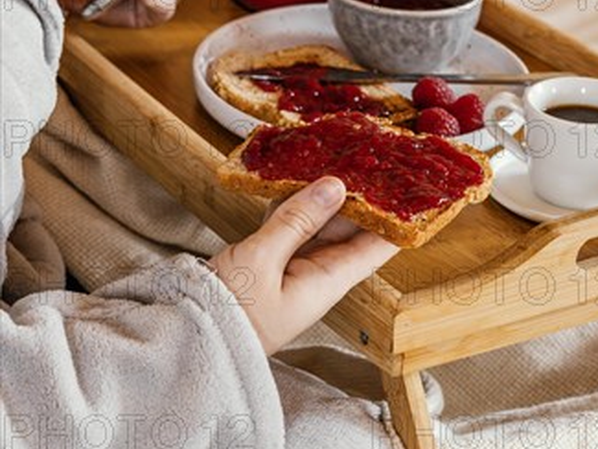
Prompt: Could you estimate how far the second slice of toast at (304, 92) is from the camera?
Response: ~1.39 meters

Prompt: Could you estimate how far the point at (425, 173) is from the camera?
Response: ~1.22 meters

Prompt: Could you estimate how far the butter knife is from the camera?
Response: ~1.41 meters

